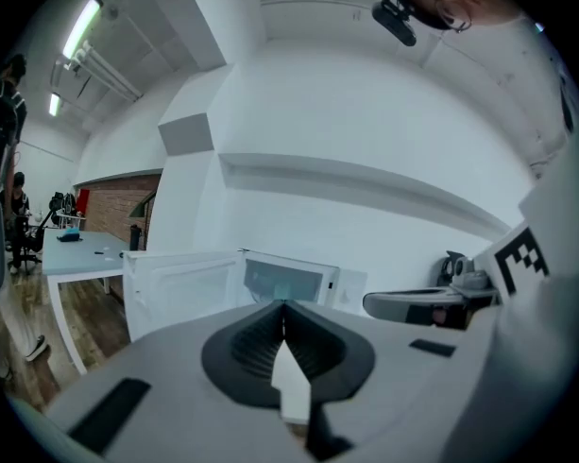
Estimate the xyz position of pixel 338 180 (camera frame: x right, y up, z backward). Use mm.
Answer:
(282, 290, -769)

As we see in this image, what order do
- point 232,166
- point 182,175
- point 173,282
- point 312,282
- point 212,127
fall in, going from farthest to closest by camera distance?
point 232,166
point 182,175
point 212,127
point 312,282
point 173,282

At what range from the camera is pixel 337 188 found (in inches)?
30.20

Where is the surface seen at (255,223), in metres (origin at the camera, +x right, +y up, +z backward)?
(-0.192, 0.045, -0.788)

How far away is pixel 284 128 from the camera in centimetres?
64.6

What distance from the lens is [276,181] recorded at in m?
0.798

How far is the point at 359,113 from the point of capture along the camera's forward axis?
2.014 ft

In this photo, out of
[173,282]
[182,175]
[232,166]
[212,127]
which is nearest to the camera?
[173,282]

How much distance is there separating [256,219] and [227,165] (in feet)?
1.267

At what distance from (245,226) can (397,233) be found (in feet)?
2.904

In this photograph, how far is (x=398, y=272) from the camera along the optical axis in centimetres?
70.1

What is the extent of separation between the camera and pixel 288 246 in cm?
76.3

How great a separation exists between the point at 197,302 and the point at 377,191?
3.153ft

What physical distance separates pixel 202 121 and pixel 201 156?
0.190 metres

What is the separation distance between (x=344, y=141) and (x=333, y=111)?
220 mm

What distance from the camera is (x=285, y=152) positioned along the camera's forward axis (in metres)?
0.637

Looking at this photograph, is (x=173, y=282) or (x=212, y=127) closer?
(x=173, y=282)

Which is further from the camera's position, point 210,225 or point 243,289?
point 210,225

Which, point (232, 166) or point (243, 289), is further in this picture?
point (232, 166)

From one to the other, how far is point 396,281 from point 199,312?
943mm

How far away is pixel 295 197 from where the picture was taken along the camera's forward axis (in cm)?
78.2

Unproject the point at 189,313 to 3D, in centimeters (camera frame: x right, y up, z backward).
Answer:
(-23.3, -19.2, -26.4)

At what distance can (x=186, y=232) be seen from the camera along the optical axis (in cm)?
63.1
